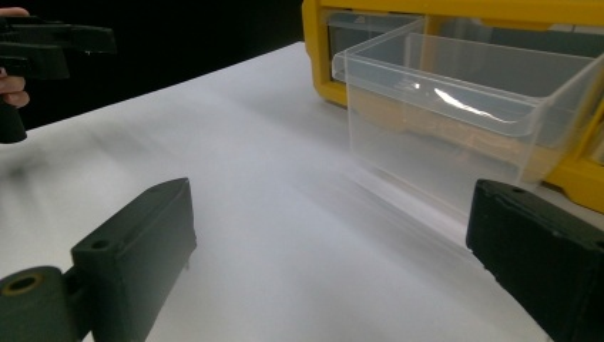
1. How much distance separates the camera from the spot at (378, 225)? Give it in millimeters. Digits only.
214
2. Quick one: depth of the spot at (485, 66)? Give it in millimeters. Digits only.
227
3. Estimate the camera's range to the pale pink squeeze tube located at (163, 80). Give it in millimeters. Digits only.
Can't see any pale pink squeeze tube.
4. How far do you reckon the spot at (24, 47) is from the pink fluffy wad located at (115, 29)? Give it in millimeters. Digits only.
Not in frame.
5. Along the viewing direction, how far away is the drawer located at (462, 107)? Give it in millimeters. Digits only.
143
